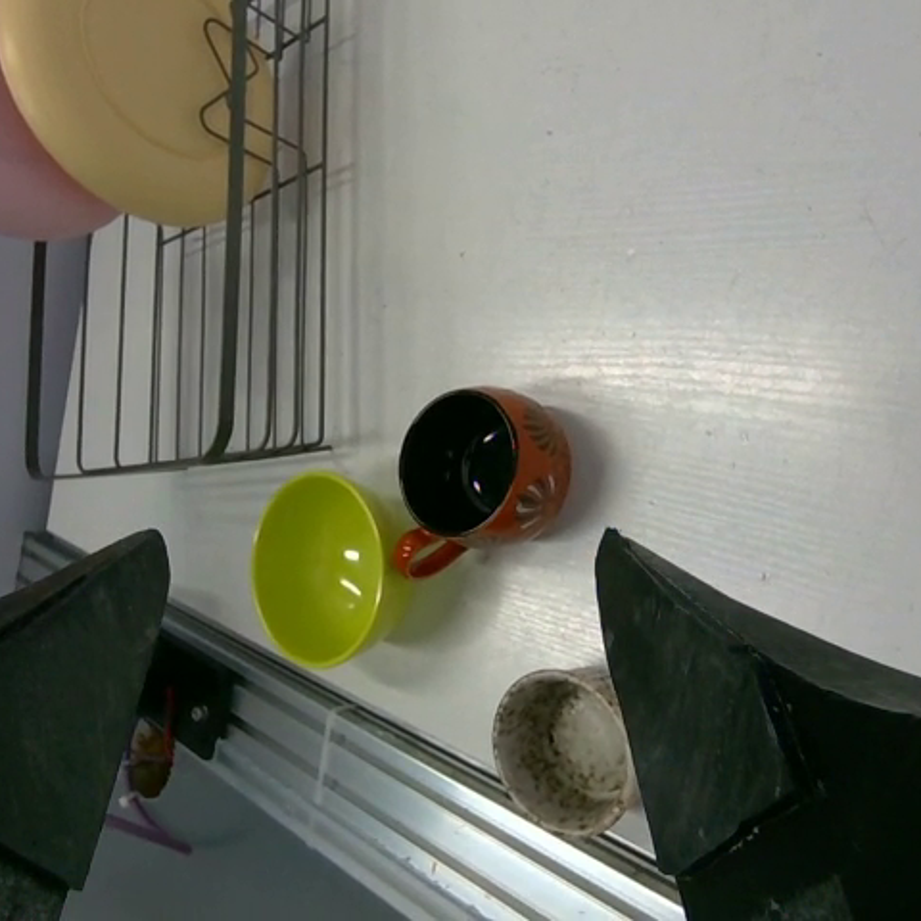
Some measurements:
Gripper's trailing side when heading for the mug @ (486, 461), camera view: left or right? left
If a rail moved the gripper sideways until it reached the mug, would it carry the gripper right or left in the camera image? right
